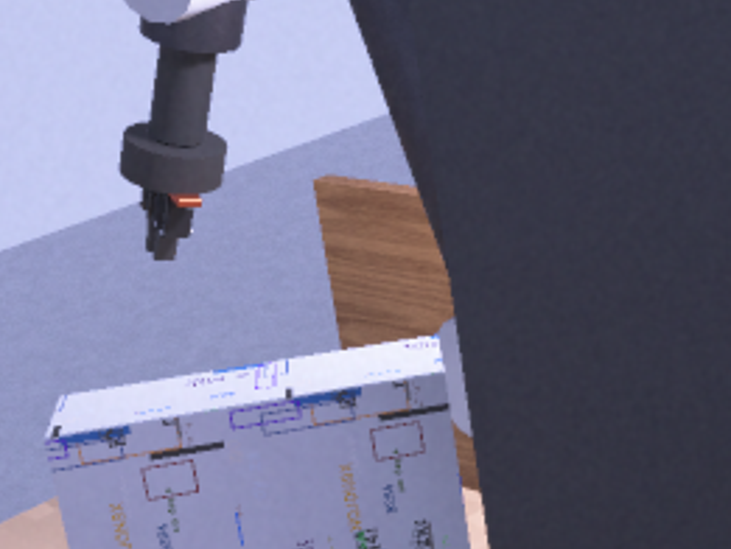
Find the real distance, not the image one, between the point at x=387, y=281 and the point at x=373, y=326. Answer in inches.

2.3

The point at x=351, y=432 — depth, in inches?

33.0

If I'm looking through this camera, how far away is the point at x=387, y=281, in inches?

66.5

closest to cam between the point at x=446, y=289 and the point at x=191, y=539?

point at x=191, y=539

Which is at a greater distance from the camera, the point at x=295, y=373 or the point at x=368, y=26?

point at x=368, y=26

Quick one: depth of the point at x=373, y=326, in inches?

67.9

